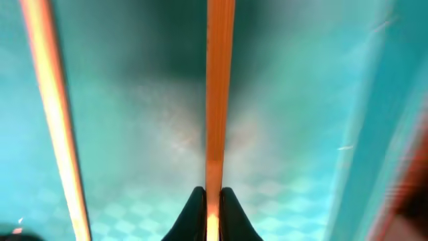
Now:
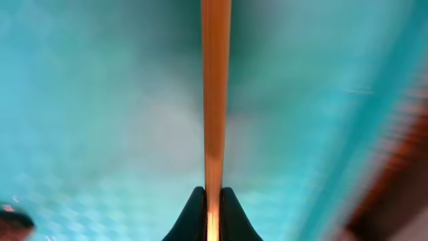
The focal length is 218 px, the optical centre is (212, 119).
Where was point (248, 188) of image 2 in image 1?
[259, 179]
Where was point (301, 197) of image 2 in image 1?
[327, 181]
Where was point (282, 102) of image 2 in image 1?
[274, 63]
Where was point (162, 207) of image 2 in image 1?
[168, 213]
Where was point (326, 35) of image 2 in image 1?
out of view
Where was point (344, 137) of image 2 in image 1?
[366, 95]
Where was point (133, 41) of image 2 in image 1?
[78, 21]
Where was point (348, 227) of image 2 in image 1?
[396, 212]
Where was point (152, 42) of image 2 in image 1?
[99, 17]
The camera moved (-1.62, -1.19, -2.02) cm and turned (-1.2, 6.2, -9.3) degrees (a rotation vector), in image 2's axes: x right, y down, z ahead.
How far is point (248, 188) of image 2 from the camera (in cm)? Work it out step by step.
Match in image 1: (259, 179)
Lens distortion: small
With the camera's turn undone = (259, 179) rotated by (1.2, -6.2, 9.3) degrees = (225, 178)
Shift in x = 225 − 248 = -23 px
Pixels from centre = 225 − 212 = 13 px
Depth = (focal length × move right − pixels from centre × move ahead) ÷ shift = (218 × (-1.62) − 13 × (-2.02)) ÷ (-23) = (-353.16 − (-26.26)) ÷ (-23) = -326.9 ÷ (-23) = 14.2 cm
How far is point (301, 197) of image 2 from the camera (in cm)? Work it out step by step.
Match in image 1: (327, 181)
Lens distortion: small
With the camera's turn undone = (327, 181) rotated by (1.2, -6.2, 9.3) degrees = (288, 188)
Shift in x = 288 − 301 = -13 px
Pixels from centre = 288 − 212 = 76 px
Depth = (focal length × move right − pixels from centre × move ahead) ÷ shift = (218 × (-1.62) − 76 × (-2.02)) ÷ (-13) = (-353.16 − (-153.52)) ÷ (-13) = -199.64 ÷ (-13) = 15.4 cm
